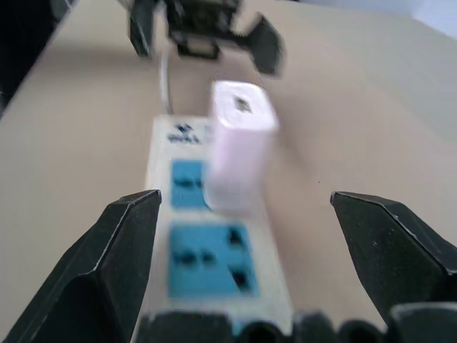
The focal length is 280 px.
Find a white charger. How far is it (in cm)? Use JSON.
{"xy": [243, 116], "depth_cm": 10.7}
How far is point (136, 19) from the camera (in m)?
0.153
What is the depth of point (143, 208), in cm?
8.4
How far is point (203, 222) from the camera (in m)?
0.118
